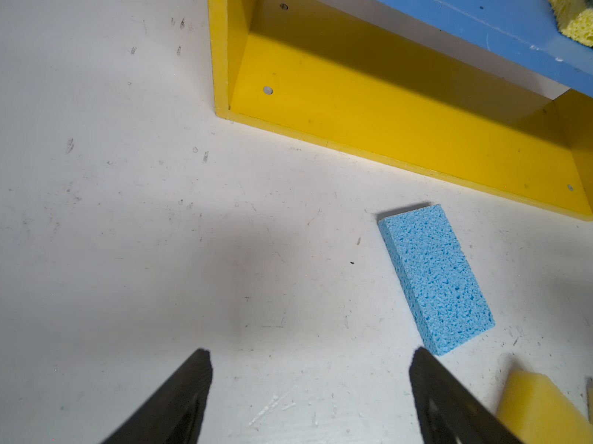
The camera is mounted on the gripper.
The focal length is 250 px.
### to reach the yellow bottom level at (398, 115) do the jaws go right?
yes

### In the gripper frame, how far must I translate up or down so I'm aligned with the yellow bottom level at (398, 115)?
5.5 centimetres up

